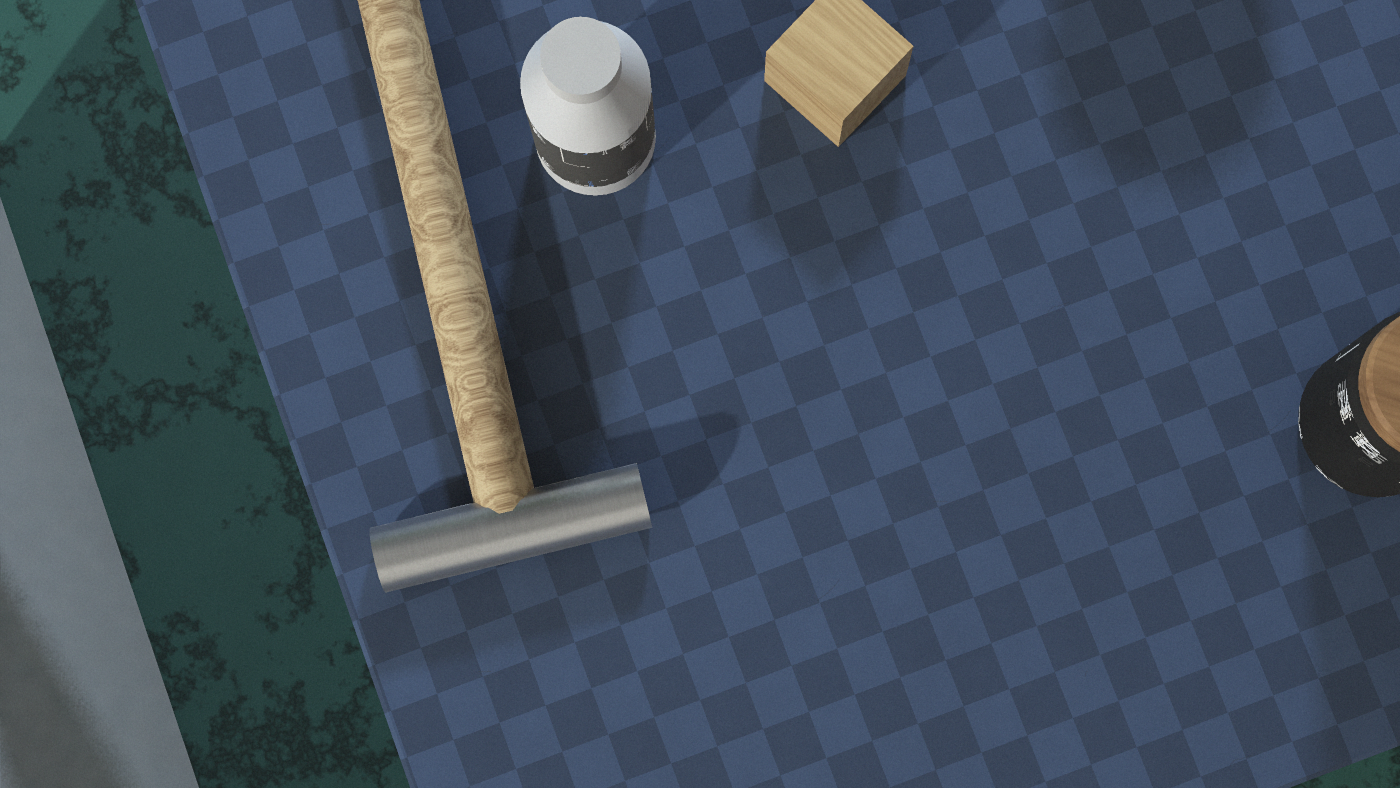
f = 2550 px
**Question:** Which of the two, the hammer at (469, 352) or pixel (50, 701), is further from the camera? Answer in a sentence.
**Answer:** Pixel (50, 701) is further away.

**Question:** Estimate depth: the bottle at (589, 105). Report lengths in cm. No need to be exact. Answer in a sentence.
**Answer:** It's 96 cm away.

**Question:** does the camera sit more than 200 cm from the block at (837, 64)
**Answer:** no

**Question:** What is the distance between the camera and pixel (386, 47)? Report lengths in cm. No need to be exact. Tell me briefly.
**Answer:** About 104 cm from the camera.

